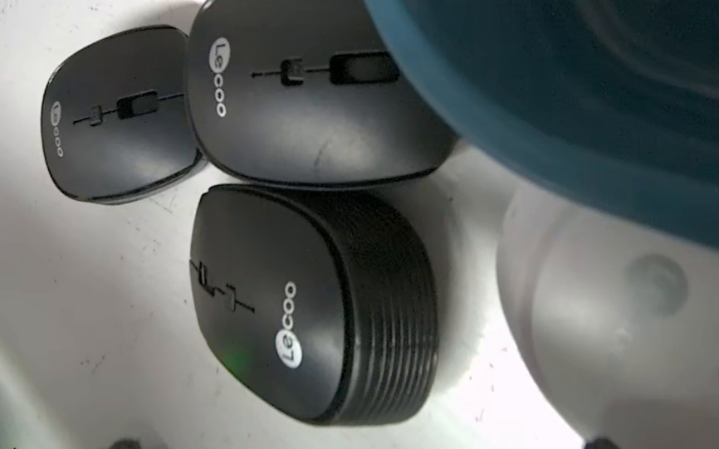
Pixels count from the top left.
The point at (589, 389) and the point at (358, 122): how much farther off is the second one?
The depth gap between the point at (589, 389) and the farther point at (358, 122) is 1.3 in.

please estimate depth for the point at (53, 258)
Relative to the camera, the point at (53, 258) sits at a depth of 11.9 in.

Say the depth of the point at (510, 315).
The point at (510, 315) appears at a camera distance of 4.5 in.

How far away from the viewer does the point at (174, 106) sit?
The point at (174, 106) is at a depth of 7.5 in.

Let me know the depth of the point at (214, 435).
The point at (214, 435) is at a depth of 8.9 in.

